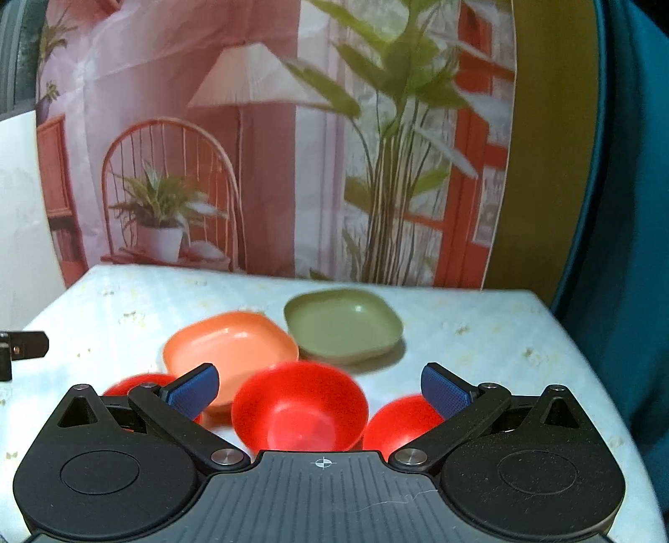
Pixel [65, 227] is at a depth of 0.715 meters.
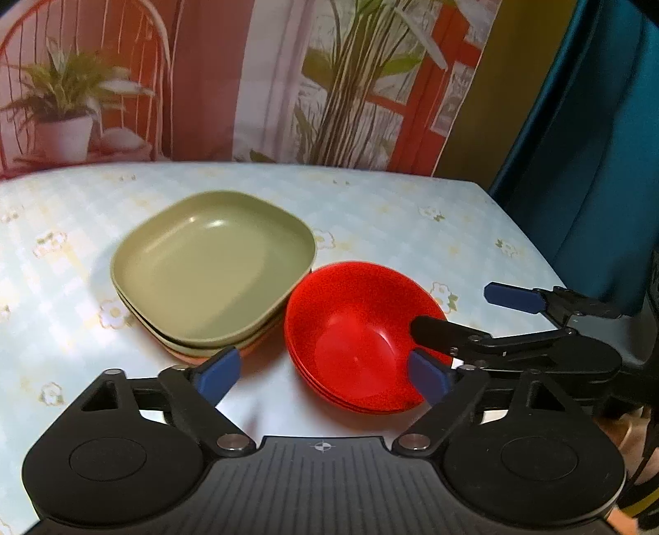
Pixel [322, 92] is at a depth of 0.442 meters.
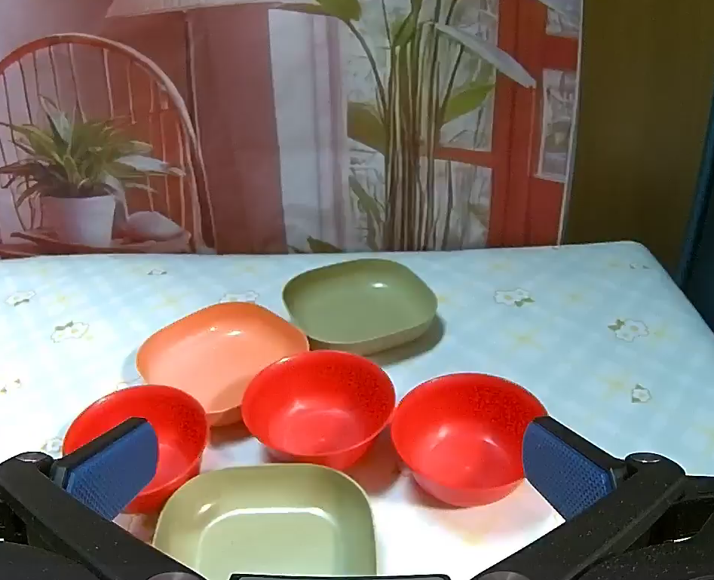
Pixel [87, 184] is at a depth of 0.796 meters.
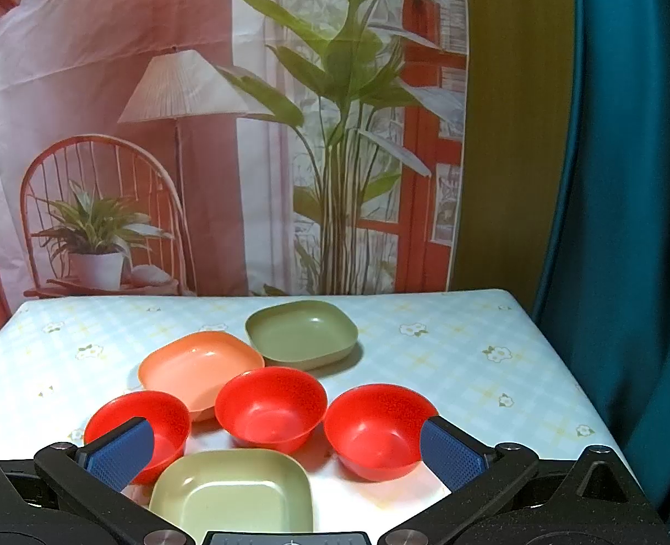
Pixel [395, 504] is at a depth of 0.351 meters.
